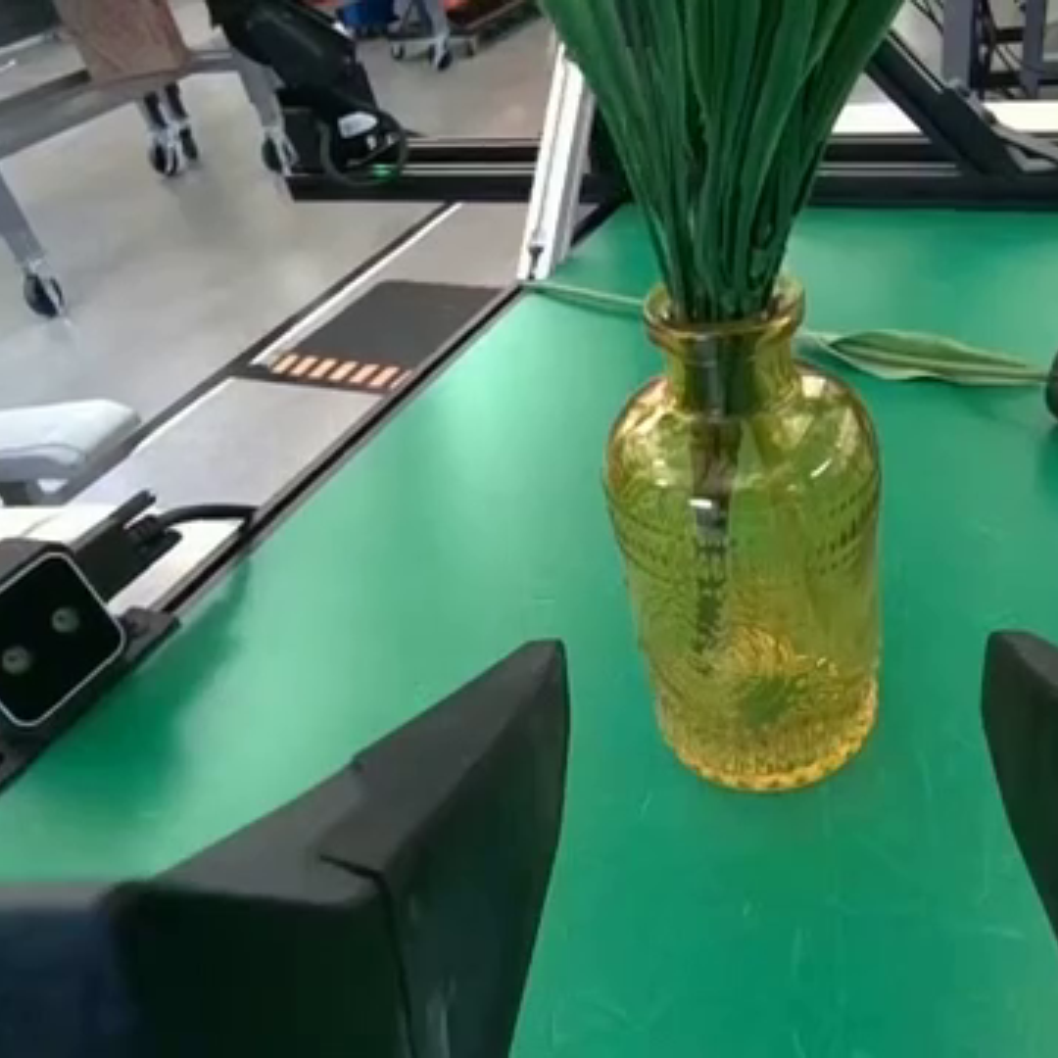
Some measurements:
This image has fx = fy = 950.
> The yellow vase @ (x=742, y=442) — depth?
about 19.2 centimeters
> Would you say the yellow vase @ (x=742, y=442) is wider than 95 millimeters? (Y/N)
N
